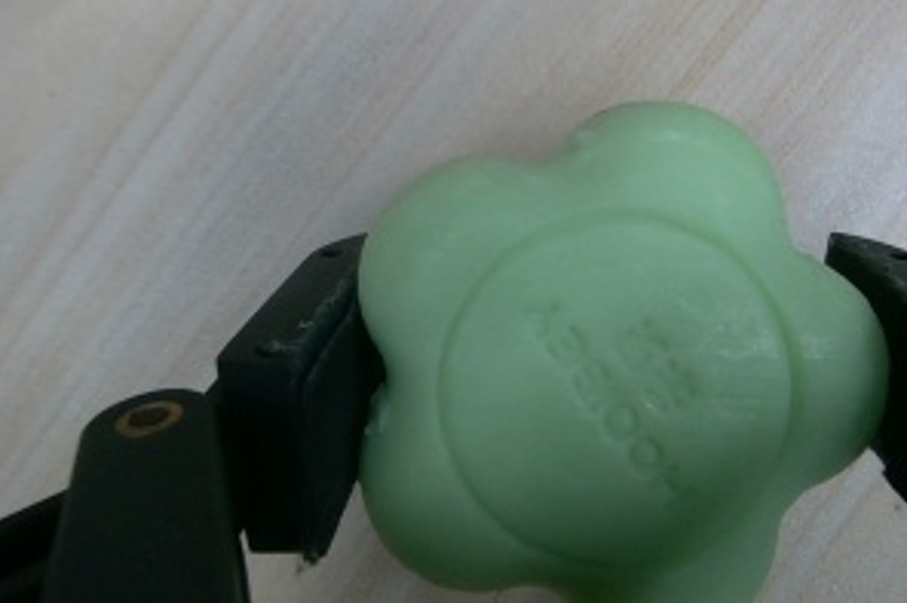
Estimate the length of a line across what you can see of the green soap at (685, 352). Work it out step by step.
Real size ≈ 5.8 cm
Endpoints: (385, 357), (885, 350)
Apparent size = √((885 − 385)² + (357 − 350)²) = 500 px
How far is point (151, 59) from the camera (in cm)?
11.8
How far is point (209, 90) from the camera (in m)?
0.118
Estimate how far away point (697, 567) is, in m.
0.073
